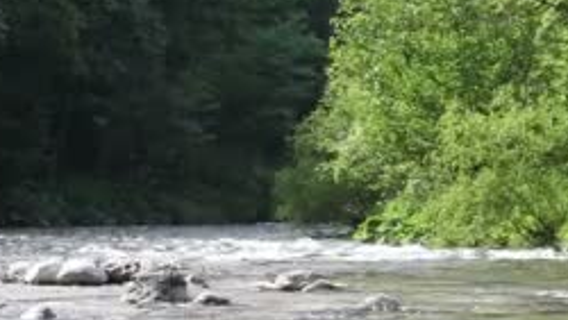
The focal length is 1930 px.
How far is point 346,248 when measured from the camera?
31158mm

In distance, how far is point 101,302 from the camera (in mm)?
15677

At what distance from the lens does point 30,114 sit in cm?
6062

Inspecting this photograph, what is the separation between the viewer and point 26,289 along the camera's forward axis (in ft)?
59.4

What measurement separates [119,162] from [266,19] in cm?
1094

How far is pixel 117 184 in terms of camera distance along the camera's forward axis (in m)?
63.5

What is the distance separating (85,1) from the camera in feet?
199

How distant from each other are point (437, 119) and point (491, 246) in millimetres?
6779

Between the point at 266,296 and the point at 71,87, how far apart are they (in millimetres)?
46292

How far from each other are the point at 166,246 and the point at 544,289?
1633cm

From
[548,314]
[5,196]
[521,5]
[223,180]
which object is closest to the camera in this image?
[548,314]

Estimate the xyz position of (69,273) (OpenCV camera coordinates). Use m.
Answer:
(-2.06, 1.09, 18.59)

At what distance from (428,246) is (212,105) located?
35.7 meters

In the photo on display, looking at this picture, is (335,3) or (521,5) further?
(335,3)

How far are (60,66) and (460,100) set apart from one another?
26.1m

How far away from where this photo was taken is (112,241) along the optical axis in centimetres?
3683

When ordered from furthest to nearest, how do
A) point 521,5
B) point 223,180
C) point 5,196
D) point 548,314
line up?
point 223,180, point 5,196, point 521,5, point 548,314

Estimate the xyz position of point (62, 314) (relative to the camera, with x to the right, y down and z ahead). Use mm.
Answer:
(-1640, 1142, 14332)

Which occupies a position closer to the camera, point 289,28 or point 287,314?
point 287,314

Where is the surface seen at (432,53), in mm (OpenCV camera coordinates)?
(2901, -2080, 37496)

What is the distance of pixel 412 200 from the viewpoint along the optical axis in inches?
1402

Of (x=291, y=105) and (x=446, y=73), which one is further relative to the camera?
(x=291, y=105)

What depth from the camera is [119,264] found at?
63.3 ft
